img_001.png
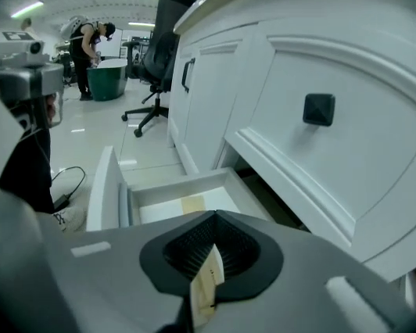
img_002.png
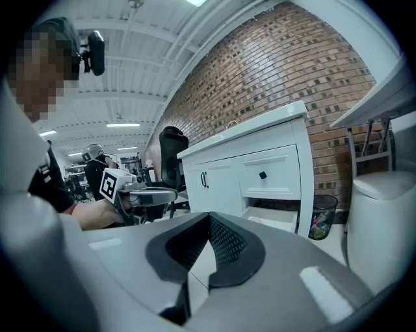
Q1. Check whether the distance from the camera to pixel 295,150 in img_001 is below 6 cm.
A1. No.

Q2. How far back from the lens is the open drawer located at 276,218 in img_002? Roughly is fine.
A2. 40 cm.

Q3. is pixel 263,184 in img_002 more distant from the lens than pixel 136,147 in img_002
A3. No.

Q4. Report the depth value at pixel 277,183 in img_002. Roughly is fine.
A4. 36 cm.

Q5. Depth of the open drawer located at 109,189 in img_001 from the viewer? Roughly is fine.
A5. 13 cm.

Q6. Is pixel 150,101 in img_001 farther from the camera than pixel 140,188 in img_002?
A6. Yes.

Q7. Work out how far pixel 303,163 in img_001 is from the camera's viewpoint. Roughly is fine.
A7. 11 cm.

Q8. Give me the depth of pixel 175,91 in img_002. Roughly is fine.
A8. 190 cm.

